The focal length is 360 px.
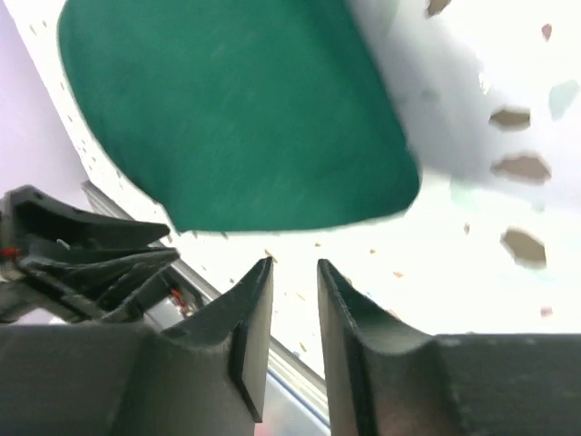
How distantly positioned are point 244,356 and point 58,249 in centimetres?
25.2

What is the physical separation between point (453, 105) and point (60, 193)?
0.768 m

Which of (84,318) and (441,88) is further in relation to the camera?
(84,318)

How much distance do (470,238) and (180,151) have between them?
0.172 metres

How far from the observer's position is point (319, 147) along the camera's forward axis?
0.526ft

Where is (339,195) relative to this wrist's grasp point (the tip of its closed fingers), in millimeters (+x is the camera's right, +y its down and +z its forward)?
(21, -31, 19)

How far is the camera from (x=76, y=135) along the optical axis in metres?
0.574

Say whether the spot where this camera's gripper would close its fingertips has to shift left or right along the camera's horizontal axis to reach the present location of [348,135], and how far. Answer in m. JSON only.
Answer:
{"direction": "right", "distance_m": 0.023}

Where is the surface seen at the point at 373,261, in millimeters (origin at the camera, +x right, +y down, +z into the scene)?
(49, 24, 231)

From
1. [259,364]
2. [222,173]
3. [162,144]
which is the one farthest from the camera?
[162,144]

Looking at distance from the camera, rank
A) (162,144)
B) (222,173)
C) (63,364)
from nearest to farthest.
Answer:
1. (63,364)
2. (222,173)
3. (162,144)

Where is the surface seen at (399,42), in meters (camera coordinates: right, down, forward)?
(0.043, -0.076, 0.148)

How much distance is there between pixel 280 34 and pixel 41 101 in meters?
0.635

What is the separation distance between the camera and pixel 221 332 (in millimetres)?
74

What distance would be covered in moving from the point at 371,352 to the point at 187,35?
0.180 metres

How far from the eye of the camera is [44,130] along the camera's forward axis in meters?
0.624

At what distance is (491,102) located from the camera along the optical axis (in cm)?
13.6

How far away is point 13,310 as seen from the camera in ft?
0.847

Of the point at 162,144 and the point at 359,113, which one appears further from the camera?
the point at 162,144

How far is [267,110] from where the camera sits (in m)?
0.165

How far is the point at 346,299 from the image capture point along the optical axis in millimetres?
98

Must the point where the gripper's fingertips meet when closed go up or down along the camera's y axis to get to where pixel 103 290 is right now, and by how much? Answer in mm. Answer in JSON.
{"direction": "down", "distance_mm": 38}

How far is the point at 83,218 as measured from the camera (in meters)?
0.296

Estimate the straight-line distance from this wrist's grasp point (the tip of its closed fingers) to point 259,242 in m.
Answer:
0.180

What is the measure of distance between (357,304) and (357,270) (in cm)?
15.6

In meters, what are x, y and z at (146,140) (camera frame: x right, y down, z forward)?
(-0.104, -0.057, 0.244)
